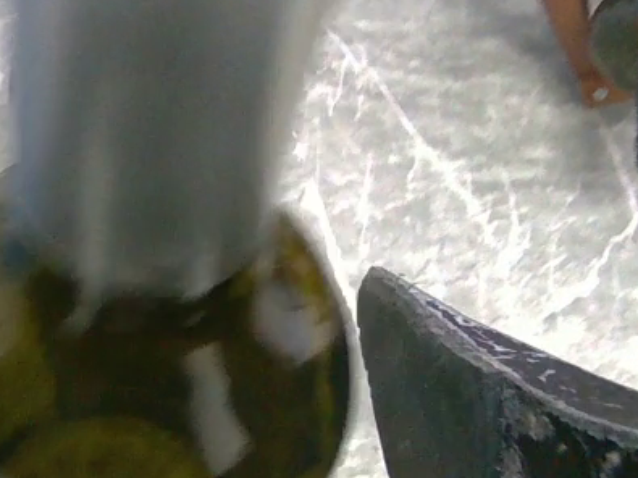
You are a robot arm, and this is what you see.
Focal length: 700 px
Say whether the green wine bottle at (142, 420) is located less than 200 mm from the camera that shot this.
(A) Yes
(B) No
(A)
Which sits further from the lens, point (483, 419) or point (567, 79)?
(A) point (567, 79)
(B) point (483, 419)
(A)
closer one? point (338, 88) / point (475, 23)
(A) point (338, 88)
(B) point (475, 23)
(A)
